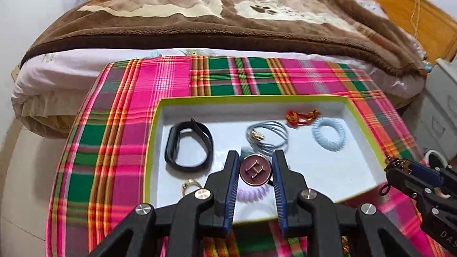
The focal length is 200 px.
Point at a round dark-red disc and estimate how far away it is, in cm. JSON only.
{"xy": [256, 170], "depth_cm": 11.2}
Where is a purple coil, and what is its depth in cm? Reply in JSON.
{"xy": [254, 194], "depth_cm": 19.1}
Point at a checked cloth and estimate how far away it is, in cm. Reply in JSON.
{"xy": [113, 141], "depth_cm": 20.4}
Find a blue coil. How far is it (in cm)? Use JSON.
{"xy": [328, 133], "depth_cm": 27.3}
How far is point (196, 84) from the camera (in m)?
0.304
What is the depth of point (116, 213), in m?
0.145
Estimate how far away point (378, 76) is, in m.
0.620
